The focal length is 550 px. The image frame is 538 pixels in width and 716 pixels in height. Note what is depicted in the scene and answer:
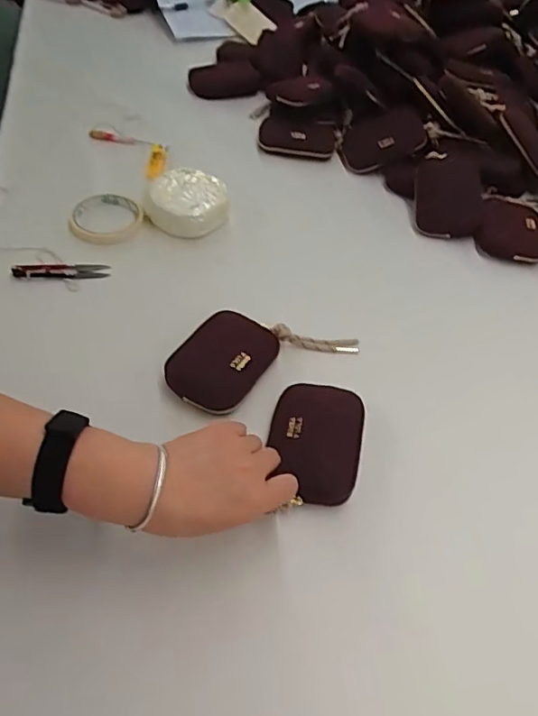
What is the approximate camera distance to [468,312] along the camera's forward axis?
73.1 centimetres

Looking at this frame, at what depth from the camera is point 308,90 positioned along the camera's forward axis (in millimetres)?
879

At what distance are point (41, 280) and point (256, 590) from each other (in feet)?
1.342

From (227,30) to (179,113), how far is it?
274 millimetres

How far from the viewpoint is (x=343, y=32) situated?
0.989 metres

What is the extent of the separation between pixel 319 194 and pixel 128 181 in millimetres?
293

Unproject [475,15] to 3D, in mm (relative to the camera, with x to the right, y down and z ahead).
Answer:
(378, -628, 1012)

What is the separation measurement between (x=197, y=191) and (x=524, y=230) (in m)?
0.428

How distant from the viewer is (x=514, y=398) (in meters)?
0.637

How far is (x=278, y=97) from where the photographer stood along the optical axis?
0.873m

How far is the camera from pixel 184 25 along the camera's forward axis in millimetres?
1057

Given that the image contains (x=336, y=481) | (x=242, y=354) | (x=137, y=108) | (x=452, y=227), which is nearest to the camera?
(x=336, y=481)

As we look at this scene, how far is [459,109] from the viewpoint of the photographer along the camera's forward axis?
2.786 ft

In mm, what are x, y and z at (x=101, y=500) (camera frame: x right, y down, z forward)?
(-115, 97, 378)

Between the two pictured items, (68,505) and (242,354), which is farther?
(242,354)

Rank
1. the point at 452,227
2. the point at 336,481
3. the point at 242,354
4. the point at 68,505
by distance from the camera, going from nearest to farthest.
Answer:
1. the point at 68,505
2. the point at 336,481
3. the point at 242,354
4. the point at 452,227

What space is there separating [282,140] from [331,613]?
66.3cm

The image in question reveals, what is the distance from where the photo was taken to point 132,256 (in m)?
0.679

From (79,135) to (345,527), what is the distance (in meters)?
0.666

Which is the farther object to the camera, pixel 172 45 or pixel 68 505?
pixel 172 45

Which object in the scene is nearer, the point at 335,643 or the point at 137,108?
the point at 335,643

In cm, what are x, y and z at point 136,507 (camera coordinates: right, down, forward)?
(-9.1, 10.3, 37.9)

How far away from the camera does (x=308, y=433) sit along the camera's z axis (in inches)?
19.92
